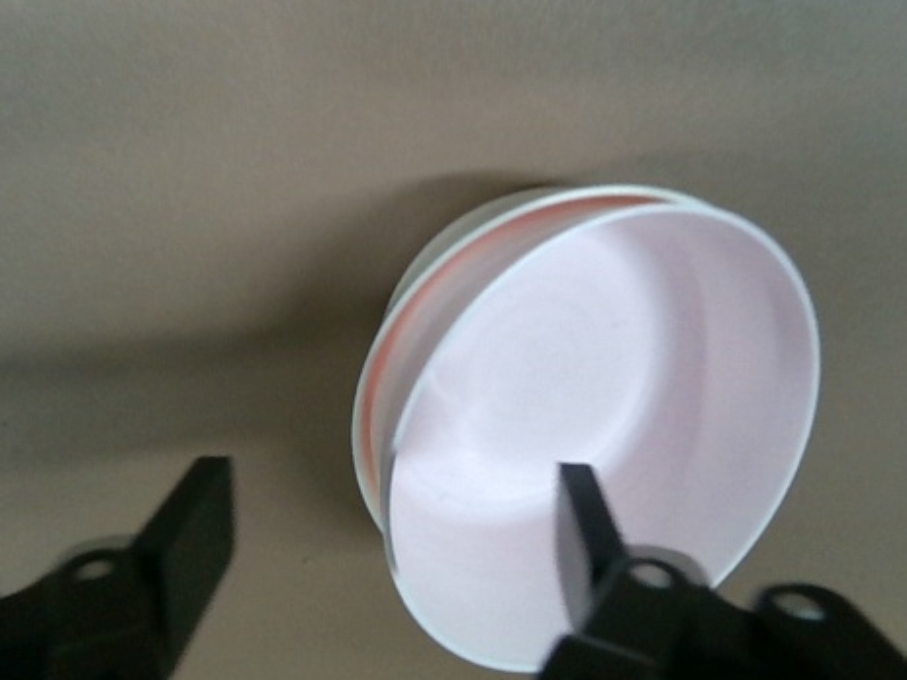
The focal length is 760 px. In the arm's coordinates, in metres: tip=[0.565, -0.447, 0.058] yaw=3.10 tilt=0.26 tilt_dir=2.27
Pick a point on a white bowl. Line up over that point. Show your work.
White bowl: at (455, 249)
Going straight down, the gripper lands at: (393, 522)
Error right in the picture ≈ 0.018 m
Error up in the picture ≈ 0.057 m
Picture right, in the arm's axes = (cos(yaw), sin(yaw)) = (cos(3.10), sin(3.10)) = (-0.999, 0.042)
Picture up, in the arm's axes = (-sin(yaw), cos(yaw)) = (-0.042, -0.999)
Move = error right × picture right + error up × picture up = 0.018 × (-0.999, 0.042) + 0.057 × (-0.042, -0.999) = (-0.020, -0.056) m
Goal = tip + move = (0.565, -0.447) + (-0.020, -0.056) = (0.545, -0.503) m
Length of the move = √((-0.020)² + (-0.056)²) = 0.059 m
Lined up already (within 0.02 m)? 0.059 ≥ 0.02, so no
